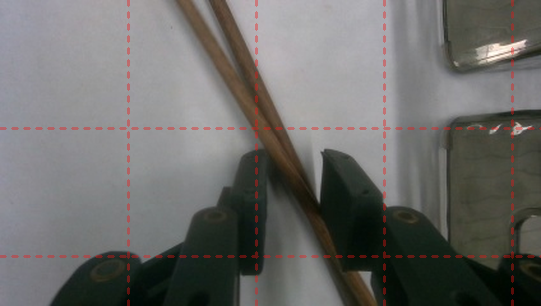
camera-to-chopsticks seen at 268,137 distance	10.1 cm
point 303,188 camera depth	9.6 cm
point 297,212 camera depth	11.5 cm
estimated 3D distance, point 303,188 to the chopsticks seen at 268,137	2.2 cm
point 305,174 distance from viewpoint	11.3 cm
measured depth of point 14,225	9.3 cm
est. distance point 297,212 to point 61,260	8.8 cm
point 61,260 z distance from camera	9.7 cm
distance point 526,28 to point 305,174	9.1 cm
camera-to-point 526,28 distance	9.5 cm
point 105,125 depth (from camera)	9.7 cm
